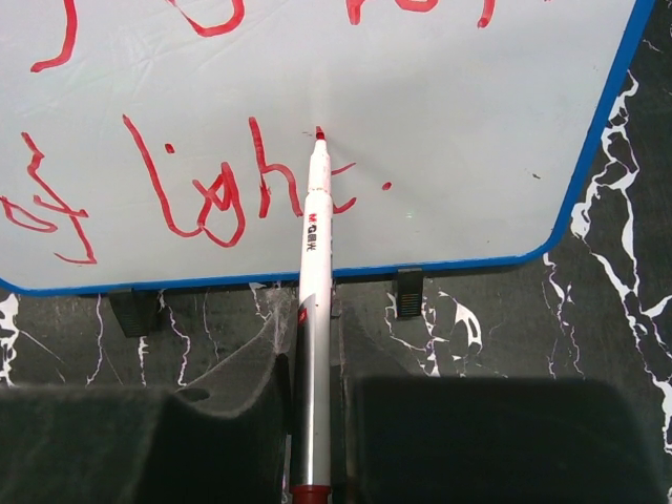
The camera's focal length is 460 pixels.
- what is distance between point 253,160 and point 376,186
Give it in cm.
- ~5.3 cm
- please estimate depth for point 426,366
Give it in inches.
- ~10.1 in
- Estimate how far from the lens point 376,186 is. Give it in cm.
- ~19.7 cm
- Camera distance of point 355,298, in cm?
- ~26.4 cm
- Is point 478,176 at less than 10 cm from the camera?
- No
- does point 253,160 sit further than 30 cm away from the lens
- No
